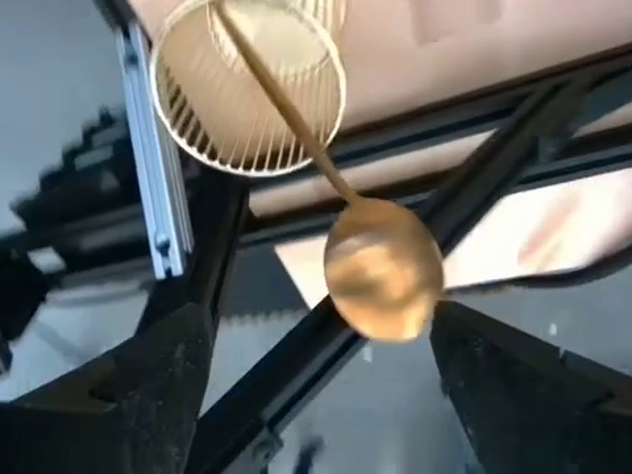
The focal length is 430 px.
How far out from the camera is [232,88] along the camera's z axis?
273 millimetres

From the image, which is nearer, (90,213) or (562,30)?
(562,30)

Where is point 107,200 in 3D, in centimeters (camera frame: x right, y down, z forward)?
(-17.5, -3.0, 34.5)

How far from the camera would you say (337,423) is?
2.596 meters

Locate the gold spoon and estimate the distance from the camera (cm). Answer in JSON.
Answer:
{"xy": [382, 279], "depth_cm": 14.4}

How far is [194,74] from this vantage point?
26.7 cm

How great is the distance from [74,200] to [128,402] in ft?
1.158

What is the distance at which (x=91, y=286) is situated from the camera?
391 millimetres

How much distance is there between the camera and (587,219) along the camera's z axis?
1.077 ft

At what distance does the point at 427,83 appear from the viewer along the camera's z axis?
0.266 m

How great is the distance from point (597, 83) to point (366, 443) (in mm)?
2909

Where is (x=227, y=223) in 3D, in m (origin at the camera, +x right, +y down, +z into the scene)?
(-0.057, -0.009, 0.266)

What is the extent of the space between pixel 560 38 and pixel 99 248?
36.5 centimetres

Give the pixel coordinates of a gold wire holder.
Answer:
[249, 91]

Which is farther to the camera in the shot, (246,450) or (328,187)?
(328,187)

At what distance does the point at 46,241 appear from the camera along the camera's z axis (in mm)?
359

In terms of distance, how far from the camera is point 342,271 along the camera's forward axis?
147 mm

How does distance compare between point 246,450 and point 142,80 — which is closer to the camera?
point 246,450

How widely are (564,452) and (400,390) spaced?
7.742 ft
